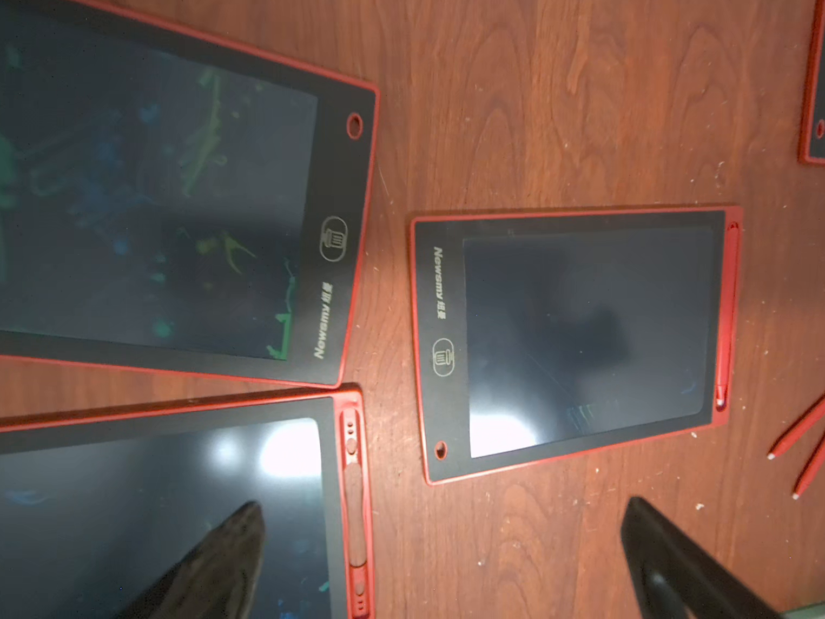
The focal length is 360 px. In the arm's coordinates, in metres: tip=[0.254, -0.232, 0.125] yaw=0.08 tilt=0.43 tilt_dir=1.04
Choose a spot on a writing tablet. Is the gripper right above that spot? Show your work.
Writing tablet: pixel (74, 507)
Going straight down, the gripper lands at: (397, 376)
Offset right in the image ≈ -0.152 m
Offset up in the image ≈ -0.048 m
Image right, in the arm's axes = (cos(yaw), sin(yaw)) = (cos(0.08), sin(0.08)) = (0.997, 0.080)
Image up, in the arm's axes = (-sin(yaw), cos(yaw)) = (-0.080, 0.997)
Move = offset right · image right + offset up · image up = -0.152 · (0.997, 0.080) + (-0.048) · (-0.080, 0.997) = (-0.148, -0.060) m
New position = tip + move = (0.254, -0.232) + (-0.148, -0.060) = (0.106, -0.292) m
Distance to move = √((-0.148)² + (-0.060)²) = 0.160 m
Lined up (within 0.02 m)? 0.160 ≥ 0.02, so no
